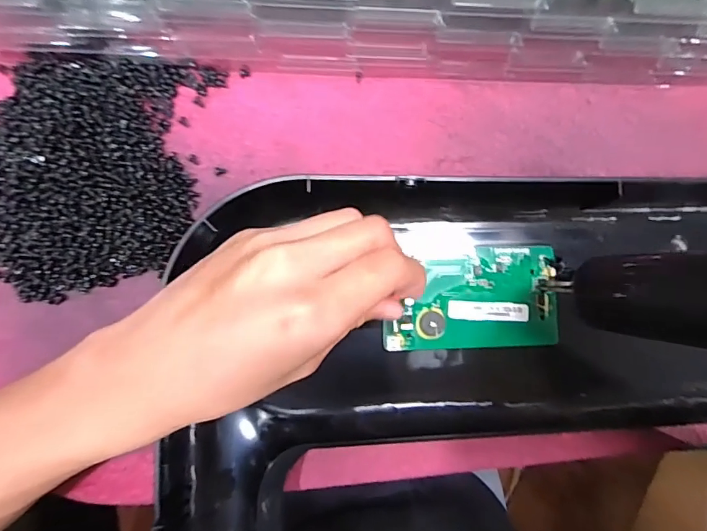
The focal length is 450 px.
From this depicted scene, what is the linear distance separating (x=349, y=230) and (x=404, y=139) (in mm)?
118

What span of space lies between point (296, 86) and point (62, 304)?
184 millimetres

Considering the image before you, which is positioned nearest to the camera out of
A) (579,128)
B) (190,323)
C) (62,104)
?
(190,323)

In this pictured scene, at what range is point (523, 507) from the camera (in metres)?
0.75

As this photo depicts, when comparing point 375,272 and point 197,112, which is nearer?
point 375,272

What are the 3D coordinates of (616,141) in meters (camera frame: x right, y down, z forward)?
(0.177, -0.083, 0.294)

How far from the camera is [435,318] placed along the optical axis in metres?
0.26

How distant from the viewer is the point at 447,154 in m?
0.28

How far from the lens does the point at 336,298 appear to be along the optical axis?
16.7 centimetres

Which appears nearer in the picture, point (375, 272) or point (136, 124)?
point (375, 272)

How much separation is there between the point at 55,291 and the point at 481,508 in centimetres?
41.8

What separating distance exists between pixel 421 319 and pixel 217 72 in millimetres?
192

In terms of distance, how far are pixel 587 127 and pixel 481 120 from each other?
73mm

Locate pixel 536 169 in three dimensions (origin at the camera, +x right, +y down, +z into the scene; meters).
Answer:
(0.120, -0.063, 0.289)

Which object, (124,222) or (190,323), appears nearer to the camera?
(190,323)

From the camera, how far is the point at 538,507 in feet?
2.40

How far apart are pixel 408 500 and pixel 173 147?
14.69 inches

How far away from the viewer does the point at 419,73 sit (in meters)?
0.28

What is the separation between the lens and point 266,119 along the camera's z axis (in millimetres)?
276

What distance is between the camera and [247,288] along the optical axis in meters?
0.17

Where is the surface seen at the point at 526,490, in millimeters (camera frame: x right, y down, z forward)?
(298, 385, 769)

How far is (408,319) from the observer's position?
26.5 cm

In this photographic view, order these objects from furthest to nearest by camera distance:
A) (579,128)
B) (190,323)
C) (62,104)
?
(579,128) → (62,104) → (190,323)
